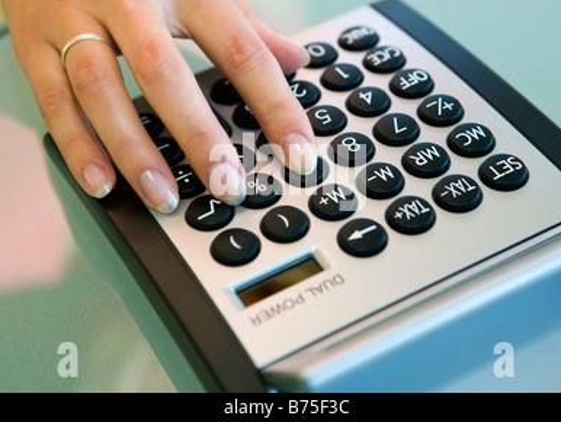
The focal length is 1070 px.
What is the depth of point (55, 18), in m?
0.426
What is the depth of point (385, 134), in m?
0.391
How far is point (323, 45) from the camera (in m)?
0.434
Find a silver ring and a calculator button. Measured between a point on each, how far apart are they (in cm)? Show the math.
Silver ring: at (79, 40), depth ≈ 41.4 cm
Calculator button: at (362, 237), depth ≈ 36.0 cm
Offset across the image ≈ 12.9 cm
Depth offset = 41.4 − 36.0 = 5.4 cm
Total distance = √(offset across the image² + depth offset²) = √(12.9² + 5.4²) = 14.0 cm
